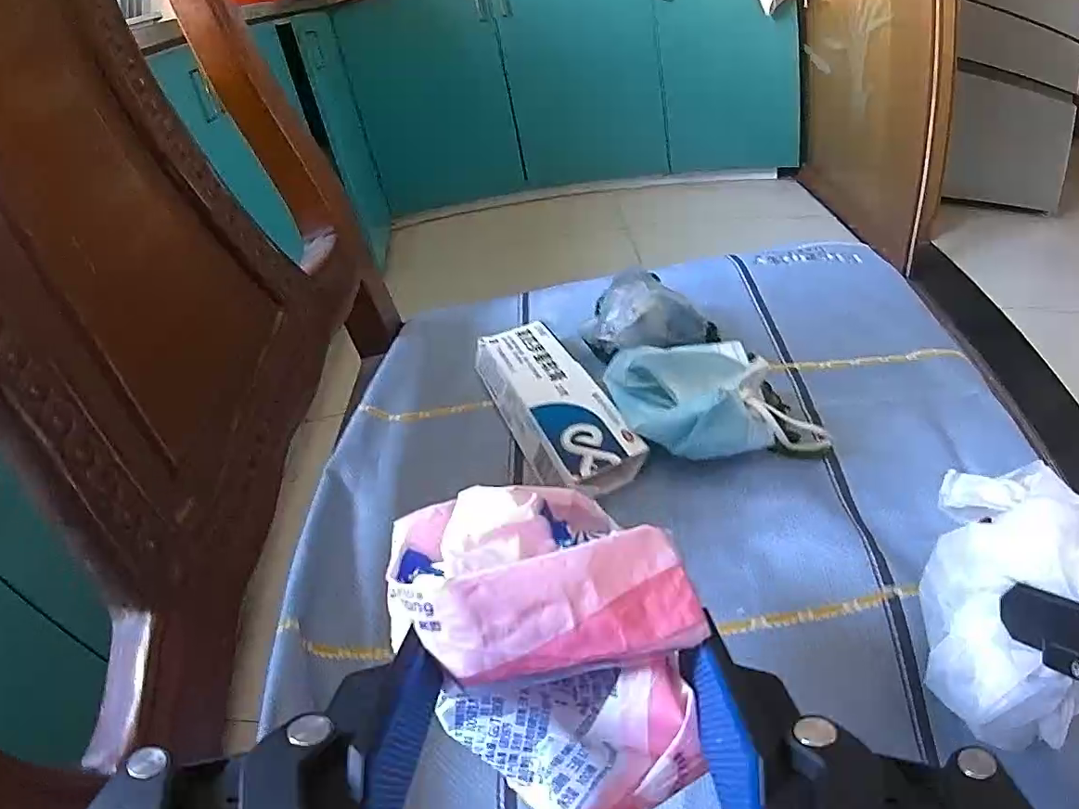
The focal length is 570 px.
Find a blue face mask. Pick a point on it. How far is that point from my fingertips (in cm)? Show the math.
Where the fingertips would meet: at (558, 630), depth ≈ 13.1 cm
Blue face mask: at (693, 401), depth ≈ 24.8 cm
Ahead = object depth - fingertip depth = 24.8 - 13.1 = 11.7 cm
Right of the fingertips ≈ 6.0 cm
Down from the fingertips ≈ -7.0 cm
Total distance = sqrt(ahead^2 + right^2 + down^2) = sqrt(11.7^2 + 6.0^2 + (-7.0)^2) = 14.9 cm
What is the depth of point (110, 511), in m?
0.143
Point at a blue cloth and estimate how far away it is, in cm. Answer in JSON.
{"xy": [806, 556], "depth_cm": 23.3}
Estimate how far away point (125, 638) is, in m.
0.147
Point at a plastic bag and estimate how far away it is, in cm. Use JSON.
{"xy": [1028, 531], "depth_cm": 12.0}
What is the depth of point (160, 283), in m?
0.181
